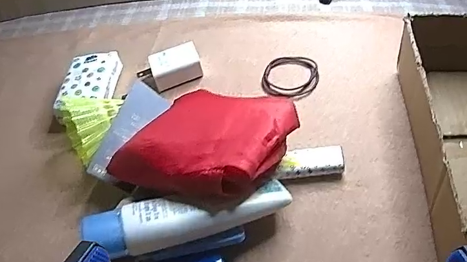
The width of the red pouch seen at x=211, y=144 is 11 centimeters.
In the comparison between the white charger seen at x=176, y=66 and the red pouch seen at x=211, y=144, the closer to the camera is the red pouch.
